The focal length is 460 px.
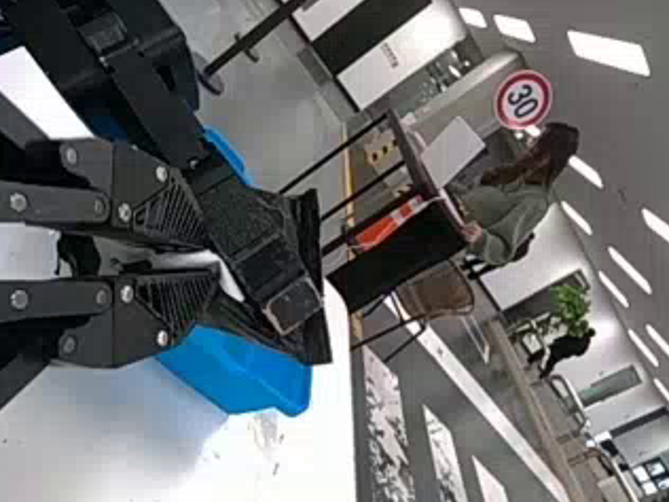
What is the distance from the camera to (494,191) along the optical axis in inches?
82.75

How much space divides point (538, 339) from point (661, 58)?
6.280 metres

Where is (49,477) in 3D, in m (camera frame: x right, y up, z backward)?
(-0.177, -0.142, -0.297)

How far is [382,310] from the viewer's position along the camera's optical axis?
11.318 feet

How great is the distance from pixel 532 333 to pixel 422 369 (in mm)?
5858

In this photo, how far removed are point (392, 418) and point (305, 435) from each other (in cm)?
226.1

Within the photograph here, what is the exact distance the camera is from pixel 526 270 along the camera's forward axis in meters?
9.093

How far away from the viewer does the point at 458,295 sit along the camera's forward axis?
264.4cm

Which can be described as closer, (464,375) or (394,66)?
(464,375)

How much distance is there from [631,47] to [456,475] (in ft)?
11.664

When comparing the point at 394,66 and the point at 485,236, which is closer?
the point at 485,236

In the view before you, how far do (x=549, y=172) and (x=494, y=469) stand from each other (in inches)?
106.16

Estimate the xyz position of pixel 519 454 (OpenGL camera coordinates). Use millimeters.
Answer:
(1970, -2165, -4756)

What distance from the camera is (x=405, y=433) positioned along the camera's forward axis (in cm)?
267.4

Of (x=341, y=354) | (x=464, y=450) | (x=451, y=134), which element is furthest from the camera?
(x=464, y=450)

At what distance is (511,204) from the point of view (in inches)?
79.83

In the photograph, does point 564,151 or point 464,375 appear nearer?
point 564,151

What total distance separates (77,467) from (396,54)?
8186 mm

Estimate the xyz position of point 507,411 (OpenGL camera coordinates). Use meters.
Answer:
(2.116, -1.975, -5.500)

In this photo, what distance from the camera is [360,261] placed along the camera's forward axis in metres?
2.097

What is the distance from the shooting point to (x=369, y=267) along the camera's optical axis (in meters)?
2.064

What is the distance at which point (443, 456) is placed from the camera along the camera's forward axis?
2861mm

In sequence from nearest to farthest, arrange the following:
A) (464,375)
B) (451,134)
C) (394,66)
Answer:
(451,134)
(464,375)
(394,66)
